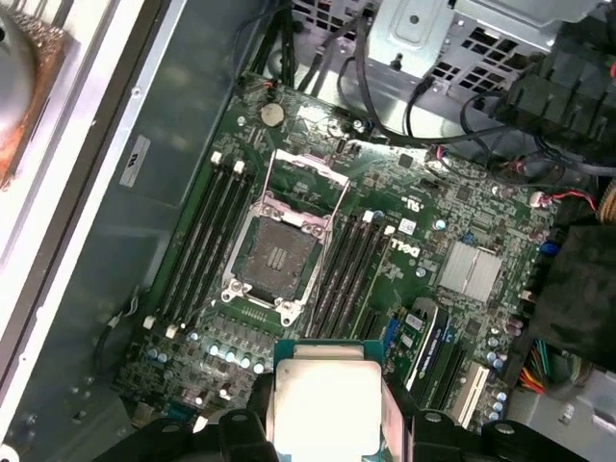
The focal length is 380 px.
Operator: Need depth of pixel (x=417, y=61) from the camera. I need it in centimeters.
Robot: Approximately 25.5 centimeters
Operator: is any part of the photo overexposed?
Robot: yes, the top of the chip held in the gripper is so bright it's washed out to white.
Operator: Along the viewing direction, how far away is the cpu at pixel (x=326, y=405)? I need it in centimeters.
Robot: Approximately 15.1 centimeters
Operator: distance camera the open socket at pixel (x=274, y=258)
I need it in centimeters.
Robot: Approximately 33.0 centimeters
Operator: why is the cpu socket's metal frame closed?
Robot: it isn't closed, the metal frame is swung open.
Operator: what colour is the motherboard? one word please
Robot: green
